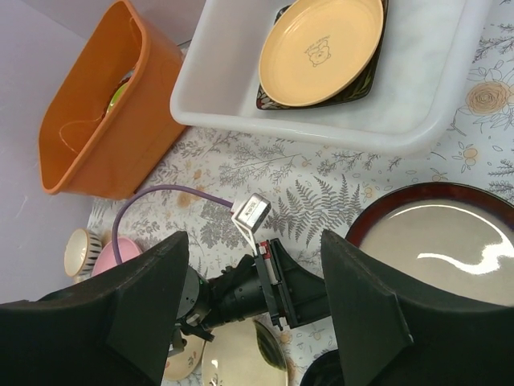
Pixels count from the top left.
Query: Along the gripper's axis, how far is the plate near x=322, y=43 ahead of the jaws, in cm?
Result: ~40.1 cm.
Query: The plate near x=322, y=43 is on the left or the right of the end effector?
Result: Right.
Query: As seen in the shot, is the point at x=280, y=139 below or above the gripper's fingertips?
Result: Above.
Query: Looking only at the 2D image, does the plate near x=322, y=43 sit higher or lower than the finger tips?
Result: Higher.
